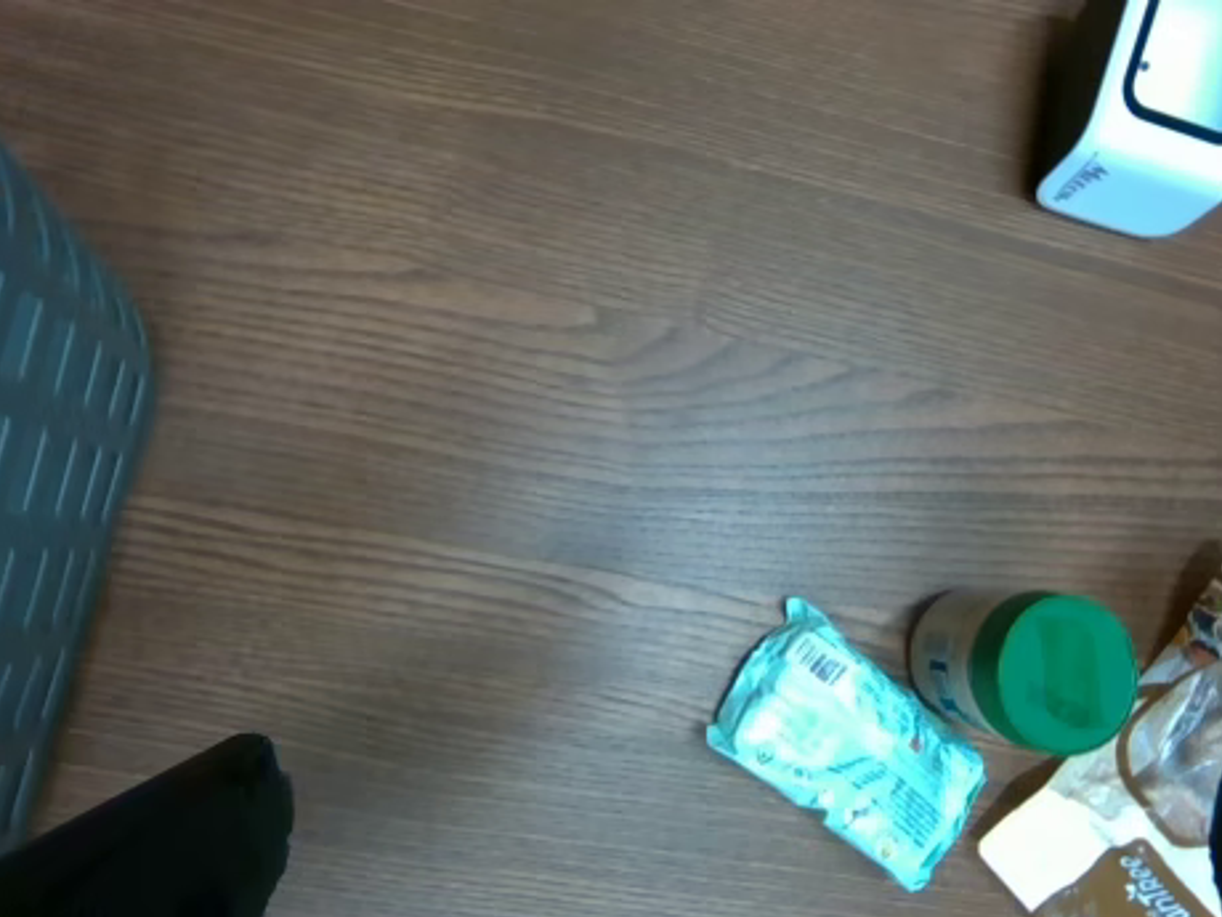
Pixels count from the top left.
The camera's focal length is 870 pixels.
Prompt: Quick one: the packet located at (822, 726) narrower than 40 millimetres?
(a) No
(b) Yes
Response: (a)

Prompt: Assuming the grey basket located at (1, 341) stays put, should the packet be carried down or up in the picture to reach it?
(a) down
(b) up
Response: (b)

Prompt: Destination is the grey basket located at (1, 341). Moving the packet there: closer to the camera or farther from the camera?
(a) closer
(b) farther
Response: (a)

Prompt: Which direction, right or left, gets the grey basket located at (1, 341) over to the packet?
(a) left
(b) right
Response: (b)

